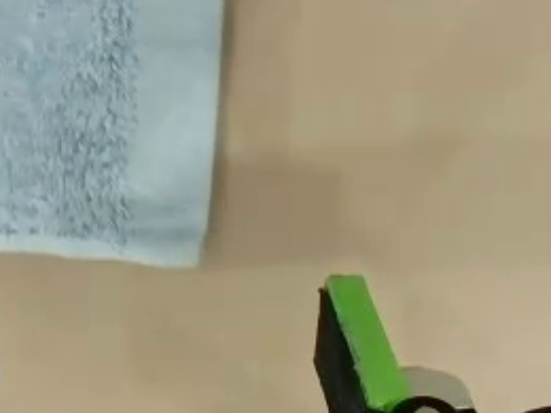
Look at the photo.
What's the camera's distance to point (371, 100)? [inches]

Roughly 6.6 inches from the viewpoint.

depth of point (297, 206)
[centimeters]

That's 17.9 centimeters.

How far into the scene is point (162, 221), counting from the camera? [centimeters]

That's 17.9 centimeters.

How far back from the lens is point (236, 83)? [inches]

Roughly 6.5 inches from the viewpoint.

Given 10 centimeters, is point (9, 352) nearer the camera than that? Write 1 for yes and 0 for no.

0

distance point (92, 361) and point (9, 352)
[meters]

They're about 0.023 meters apart.

